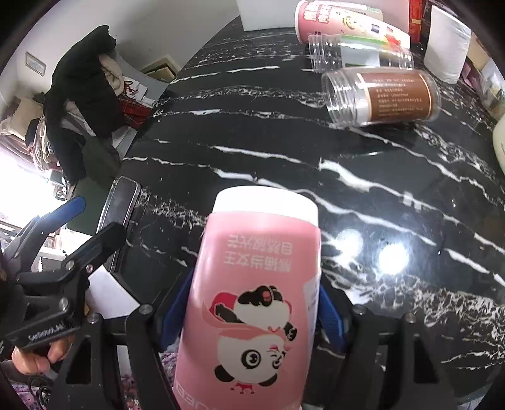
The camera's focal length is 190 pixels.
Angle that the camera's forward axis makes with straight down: 26 degrees
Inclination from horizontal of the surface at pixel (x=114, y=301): 2 degrees
